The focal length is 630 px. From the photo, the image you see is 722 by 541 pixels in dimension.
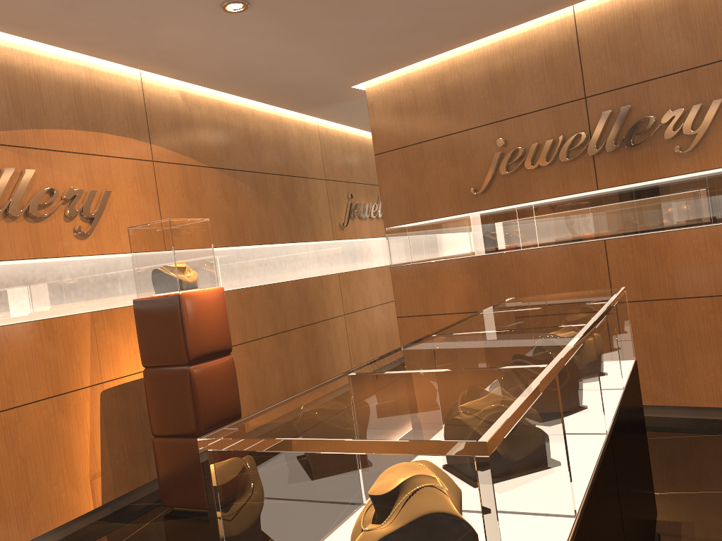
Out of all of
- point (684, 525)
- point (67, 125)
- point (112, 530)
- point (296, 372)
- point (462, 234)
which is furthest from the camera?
point (296, 372)

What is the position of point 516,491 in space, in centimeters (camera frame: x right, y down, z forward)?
(27, 38, 108)

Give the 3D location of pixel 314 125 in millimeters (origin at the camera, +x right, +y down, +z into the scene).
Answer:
(-564, -1752, 7524)

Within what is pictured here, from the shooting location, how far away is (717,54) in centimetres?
443

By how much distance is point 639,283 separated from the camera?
490 centimetres

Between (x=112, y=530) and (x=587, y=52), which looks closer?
(x=112, y=530)

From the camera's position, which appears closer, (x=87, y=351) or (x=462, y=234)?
(x=87, y=351)

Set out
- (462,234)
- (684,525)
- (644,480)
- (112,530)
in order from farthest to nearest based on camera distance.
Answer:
1. (462,234)
2. (112,530)
3. (684,525)
4. (644,480)

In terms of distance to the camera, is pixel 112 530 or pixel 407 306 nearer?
pixel 112 530

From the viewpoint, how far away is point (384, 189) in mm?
6310

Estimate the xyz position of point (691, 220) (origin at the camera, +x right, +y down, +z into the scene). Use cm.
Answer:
(245, -37, 463)

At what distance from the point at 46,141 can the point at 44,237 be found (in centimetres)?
68

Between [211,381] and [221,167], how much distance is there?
94.3 inches

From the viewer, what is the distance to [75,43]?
433 centimetres

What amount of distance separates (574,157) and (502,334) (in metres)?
3.41

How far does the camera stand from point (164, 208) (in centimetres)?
520

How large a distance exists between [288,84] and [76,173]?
2.25m

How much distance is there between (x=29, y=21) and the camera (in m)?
3.91

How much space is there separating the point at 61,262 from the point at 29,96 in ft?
3.74

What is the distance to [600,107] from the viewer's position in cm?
495

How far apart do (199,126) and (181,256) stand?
1928mm

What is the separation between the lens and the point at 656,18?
4647mm

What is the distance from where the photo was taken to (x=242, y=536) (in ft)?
3.99
